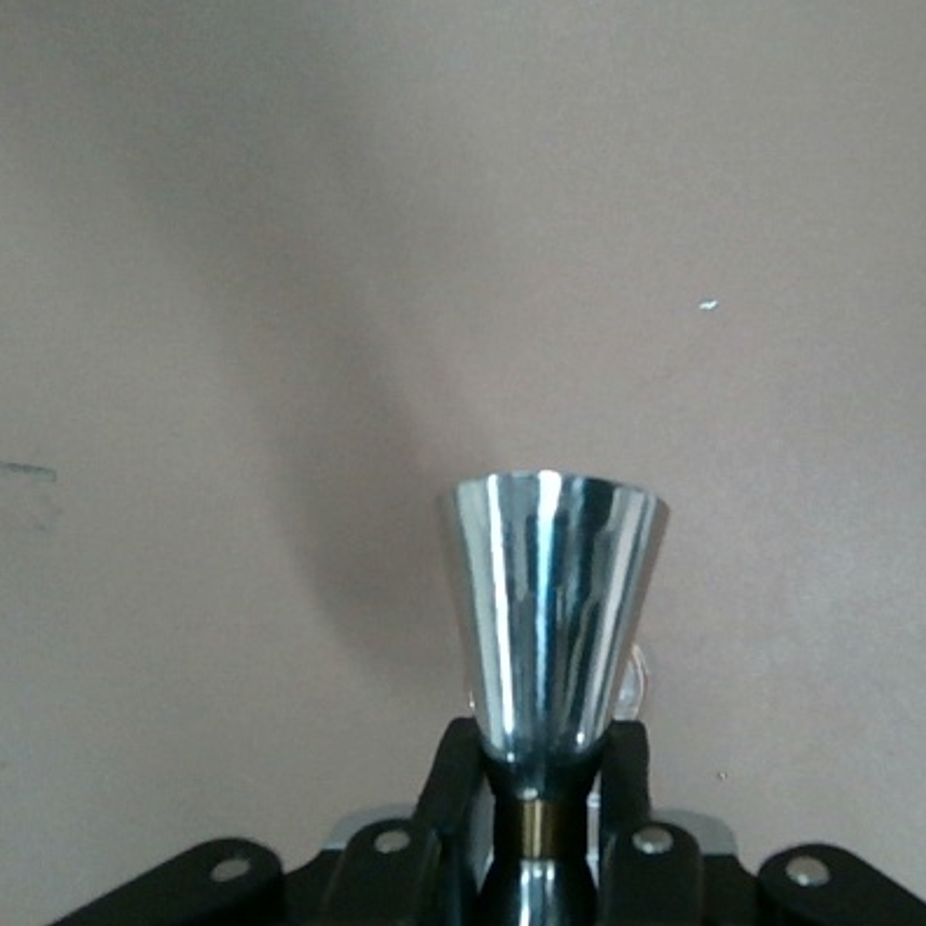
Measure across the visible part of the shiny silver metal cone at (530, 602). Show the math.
Physical size ≈ 4.7 cm
Endpoints: (491, 758), (563, 473)
Size in the image = √((563 - 491)² + (758 - 473)²) = 294 px
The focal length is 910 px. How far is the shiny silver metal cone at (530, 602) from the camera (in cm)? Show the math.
Depth = focal length × physical size / size in the image = 910 × 4.7 / 294 = 14.5 cm
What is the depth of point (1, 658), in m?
0.336
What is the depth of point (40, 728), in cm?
34.4
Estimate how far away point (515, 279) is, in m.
0.311
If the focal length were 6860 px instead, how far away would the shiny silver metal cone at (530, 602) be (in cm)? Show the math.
Depth = focal length × physical size / size in the image = 6860 × 4.7 / 294 = 109.7 cm
